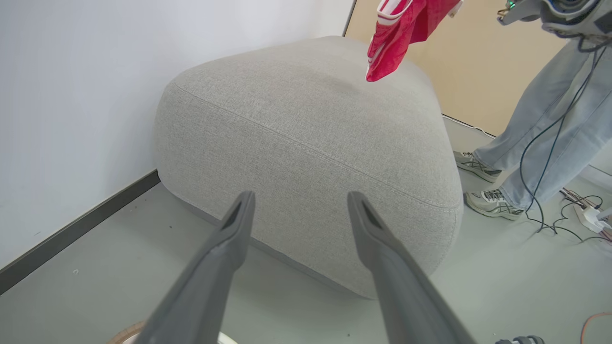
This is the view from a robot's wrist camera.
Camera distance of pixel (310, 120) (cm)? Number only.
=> 34.8
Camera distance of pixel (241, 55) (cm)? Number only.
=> 48.0
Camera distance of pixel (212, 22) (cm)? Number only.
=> 51.5
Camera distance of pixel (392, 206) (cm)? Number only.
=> 31.4
